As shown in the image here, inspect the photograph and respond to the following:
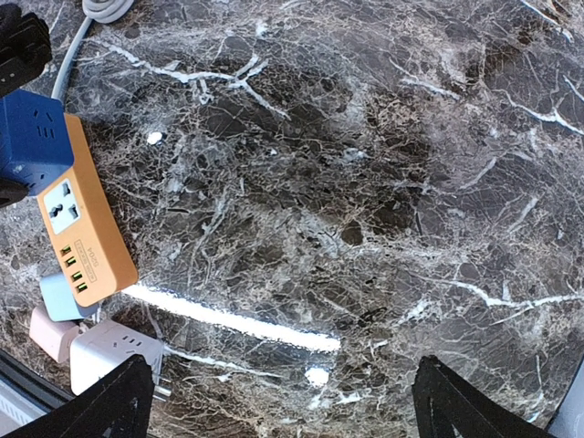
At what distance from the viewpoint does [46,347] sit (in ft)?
0.70

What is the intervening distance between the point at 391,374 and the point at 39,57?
302 mm

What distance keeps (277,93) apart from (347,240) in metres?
0.12

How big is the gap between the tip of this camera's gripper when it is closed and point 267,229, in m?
0.13

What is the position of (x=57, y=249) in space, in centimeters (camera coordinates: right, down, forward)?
(-17.7, 2.3, 20.2)

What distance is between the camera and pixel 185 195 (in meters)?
0.22

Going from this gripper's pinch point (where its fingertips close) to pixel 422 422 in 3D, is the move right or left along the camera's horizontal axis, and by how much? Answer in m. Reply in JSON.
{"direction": "right", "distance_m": 0.046}

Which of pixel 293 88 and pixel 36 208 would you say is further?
pixel 36 208

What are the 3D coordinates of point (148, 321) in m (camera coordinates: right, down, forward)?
(-0.111, 0.083, 0.231)

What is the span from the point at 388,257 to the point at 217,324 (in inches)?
5.35

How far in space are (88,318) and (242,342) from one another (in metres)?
0.14

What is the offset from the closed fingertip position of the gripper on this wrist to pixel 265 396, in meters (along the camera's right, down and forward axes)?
(-0.015, 0.092, 0.134)

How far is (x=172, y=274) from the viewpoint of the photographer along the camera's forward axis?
0.743 ft

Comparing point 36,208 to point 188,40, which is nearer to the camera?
point 188,40

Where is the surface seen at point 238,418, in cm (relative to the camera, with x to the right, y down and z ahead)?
(-3.9, 17.1, 23.1)

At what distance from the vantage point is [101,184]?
0.744 feet

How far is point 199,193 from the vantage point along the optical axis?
221 mm

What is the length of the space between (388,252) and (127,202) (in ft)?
0.66

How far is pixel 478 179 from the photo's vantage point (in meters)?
0.20

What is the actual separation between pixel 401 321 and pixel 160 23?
0.31m

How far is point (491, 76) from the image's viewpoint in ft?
0.64

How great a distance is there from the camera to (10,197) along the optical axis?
0.525 ft

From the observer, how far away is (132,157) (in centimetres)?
22.3

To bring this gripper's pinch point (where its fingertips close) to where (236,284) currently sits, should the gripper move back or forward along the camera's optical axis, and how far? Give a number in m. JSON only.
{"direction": "forward", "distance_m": 0.129}
